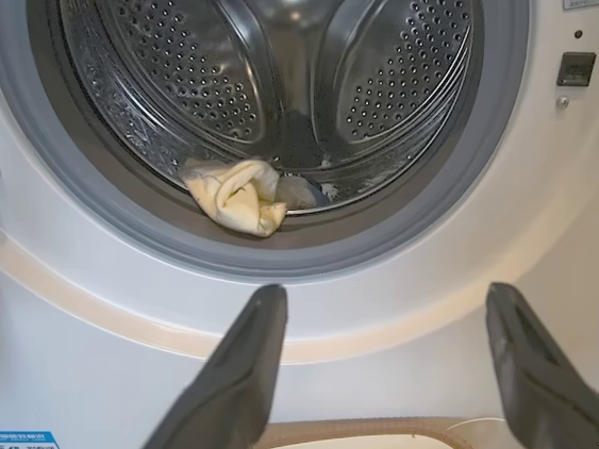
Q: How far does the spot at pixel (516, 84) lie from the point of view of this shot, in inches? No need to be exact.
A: Depth: 13 in.
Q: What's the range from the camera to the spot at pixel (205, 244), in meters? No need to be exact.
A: Depth: 0.42 m.
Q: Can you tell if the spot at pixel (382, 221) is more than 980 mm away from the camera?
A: no
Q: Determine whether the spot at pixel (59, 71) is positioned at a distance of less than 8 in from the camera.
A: no
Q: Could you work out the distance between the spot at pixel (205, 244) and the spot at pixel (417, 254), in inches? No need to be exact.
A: Just about 6 in.
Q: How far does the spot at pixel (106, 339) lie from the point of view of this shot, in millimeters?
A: Close to 452 mm.
